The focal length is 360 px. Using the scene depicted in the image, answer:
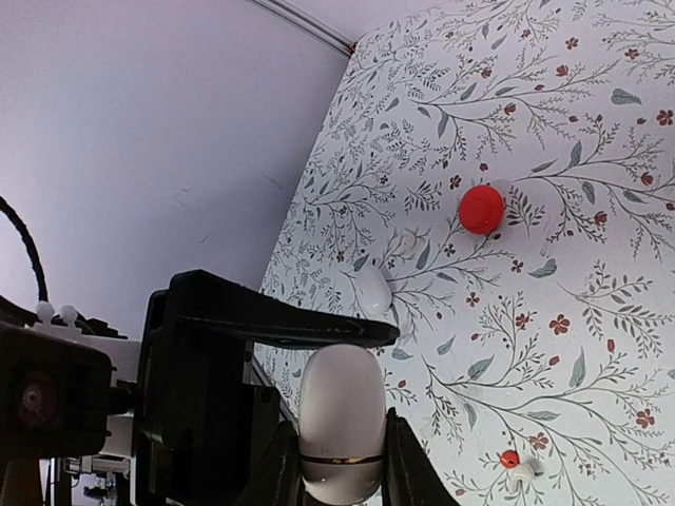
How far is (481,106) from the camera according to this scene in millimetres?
376

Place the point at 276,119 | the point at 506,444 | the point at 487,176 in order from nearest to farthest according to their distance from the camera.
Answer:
the point at 506,444 → the point at 487,176 → the point at 276,119

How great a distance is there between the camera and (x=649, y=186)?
0.21 m

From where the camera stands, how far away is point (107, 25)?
1.637 feet

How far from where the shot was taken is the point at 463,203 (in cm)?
34.0

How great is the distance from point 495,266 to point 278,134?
0.57 metres

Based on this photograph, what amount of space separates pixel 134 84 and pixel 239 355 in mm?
653

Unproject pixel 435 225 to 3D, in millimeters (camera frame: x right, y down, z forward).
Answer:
(108, -29, 393)

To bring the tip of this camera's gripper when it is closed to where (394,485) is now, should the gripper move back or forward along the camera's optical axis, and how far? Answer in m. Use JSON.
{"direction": "back", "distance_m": 0.026}

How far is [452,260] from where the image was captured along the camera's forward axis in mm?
358

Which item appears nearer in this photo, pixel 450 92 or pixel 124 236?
pixel 450 92

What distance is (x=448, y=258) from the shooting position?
14.30 inches

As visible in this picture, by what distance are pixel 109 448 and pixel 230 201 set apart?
0.66 metres

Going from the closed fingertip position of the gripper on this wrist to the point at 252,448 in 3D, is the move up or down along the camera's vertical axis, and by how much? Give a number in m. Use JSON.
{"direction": "down", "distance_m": 0.039}

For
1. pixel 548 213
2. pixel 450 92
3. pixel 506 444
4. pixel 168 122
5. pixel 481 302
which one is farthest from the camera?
pixel 168 122

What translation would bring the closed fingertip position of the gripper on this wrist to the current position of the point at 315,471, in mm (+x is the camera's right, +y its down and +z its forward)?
(-7, -2, -22)

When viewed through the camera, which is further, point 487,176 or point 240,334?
point 487,176

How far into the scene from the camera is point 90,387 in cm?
8.8

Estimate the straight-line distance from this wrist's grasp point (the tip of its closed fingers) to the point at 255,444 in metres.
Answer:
0.08

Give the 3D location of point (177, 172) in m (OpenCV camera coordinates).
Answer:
(-0.320, -0.156, 0.656)

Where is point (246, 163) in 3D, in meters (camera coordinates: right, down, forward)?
(-0.194, -0.182, 0.723)

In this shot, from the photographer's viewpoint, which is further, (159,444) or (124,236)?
(124,236)

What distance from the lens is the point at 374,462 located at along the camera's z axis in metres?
0.07

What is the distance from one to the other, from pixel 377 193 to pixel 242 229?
1.208 feet

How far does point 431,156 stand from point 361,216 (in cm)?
13.8

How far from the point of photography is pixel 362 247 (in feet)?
1.60

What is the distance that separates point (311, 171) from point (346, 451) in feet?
2.12
